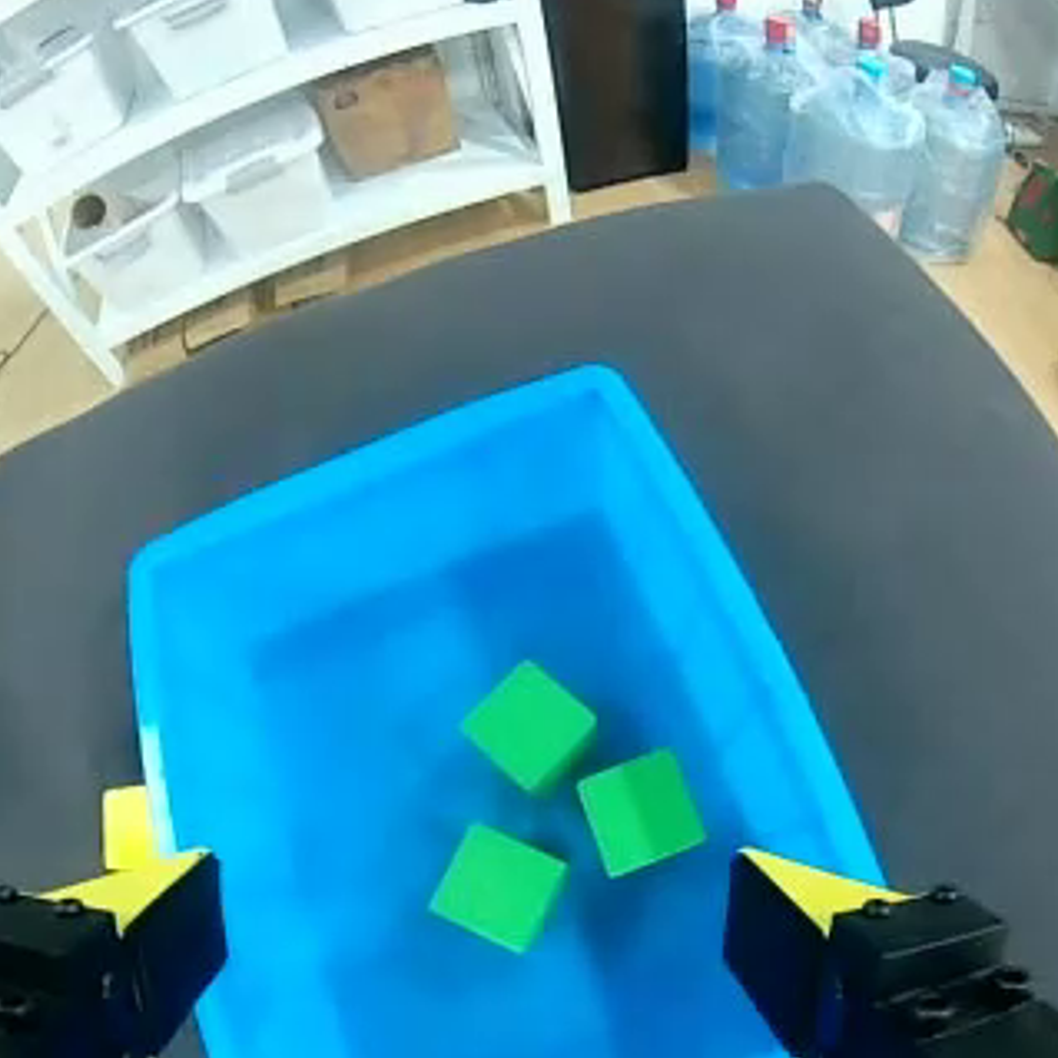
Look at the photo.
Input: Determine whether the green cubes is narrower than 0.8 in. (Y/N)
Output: N
